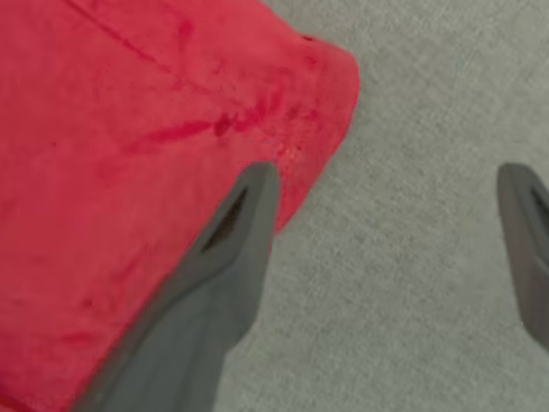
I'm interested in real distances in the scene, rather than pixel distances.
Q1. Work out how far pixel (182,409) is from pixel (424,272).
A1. 13.8cm.

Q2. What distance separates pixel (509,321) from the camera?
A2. 20.0cm.

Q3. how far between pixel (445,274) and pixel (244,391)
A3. 7.9cm.

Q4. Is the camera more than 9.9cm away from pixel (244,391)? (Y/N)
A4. Y.

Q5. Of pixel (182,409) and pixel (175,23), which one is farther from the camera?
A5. Pixel (175,23).

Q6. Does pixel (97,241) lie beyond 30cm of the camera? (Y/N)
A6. N.

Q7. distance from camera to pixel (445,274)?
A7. 19.5cm.

